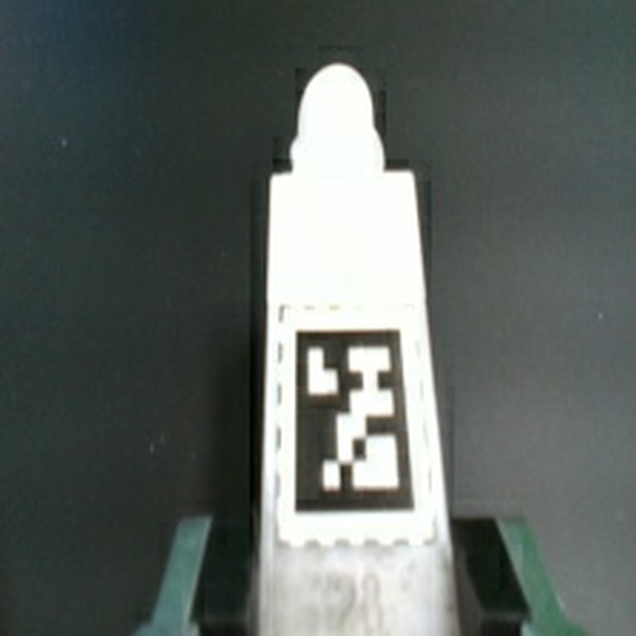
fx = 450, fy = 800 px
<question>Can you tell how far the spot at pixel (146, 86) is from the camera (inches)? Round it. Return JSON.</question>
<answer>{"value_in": 6}</answer>
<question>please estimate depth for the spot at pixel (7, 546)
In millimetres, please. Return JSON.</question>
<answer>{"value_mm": 99}</answer>
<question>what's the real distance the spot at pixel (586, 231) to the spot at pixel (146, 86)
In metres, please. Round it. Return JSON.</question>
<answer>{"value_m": 0.14}</answer>
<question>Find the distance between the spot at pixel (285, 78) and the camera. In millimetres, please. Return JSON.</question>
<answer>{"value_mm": 150}</answer>
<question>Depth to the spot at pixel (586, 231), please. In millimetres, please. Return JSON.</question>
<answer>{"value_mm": 134}</answer>
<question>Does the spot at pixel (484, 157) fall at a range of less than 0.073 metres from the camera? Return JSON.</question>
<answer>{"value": false}</answer>
